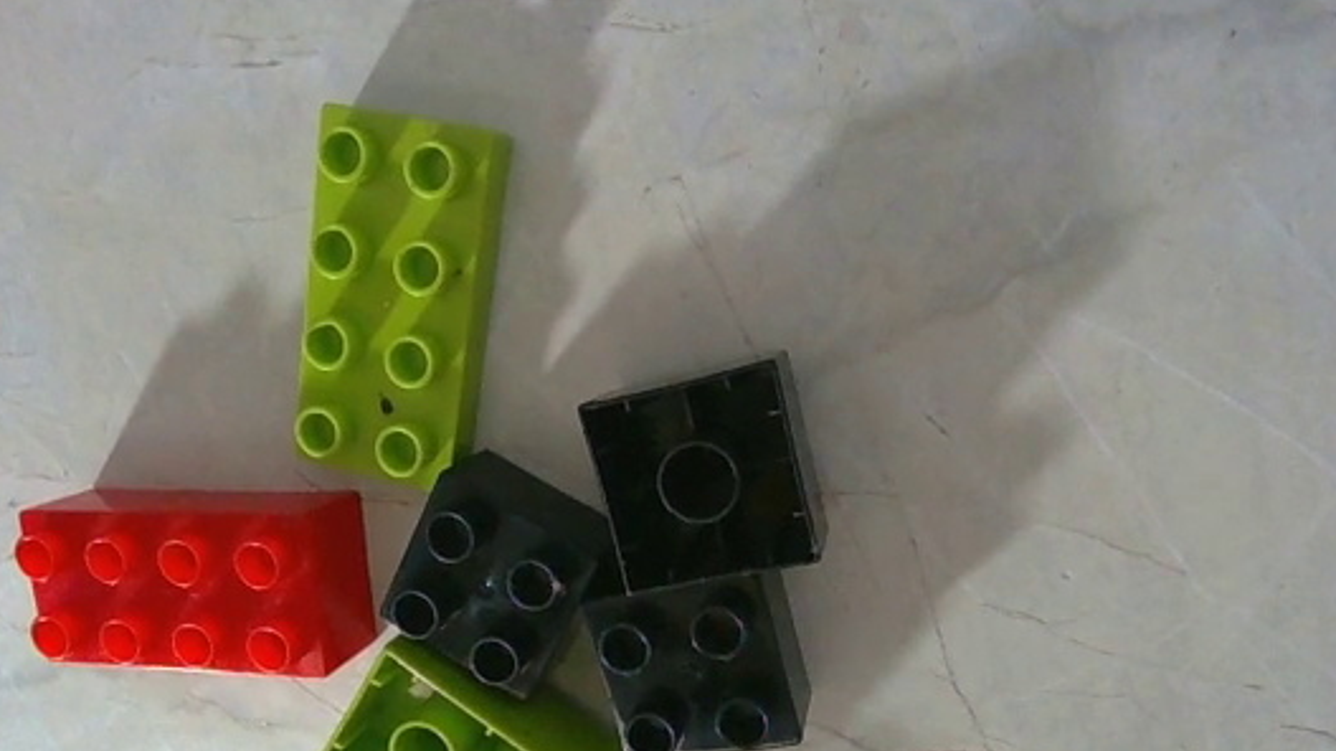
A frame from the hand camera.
Trimming one side off the image so that the lime green lego seen at (409, 189) stays in, which side goes, the right or left?
right
If pixels are streamed from the bottom row upward, does the lime green lego seen at (409, 189) arrive before the red lego seen at (224, 582)?
no
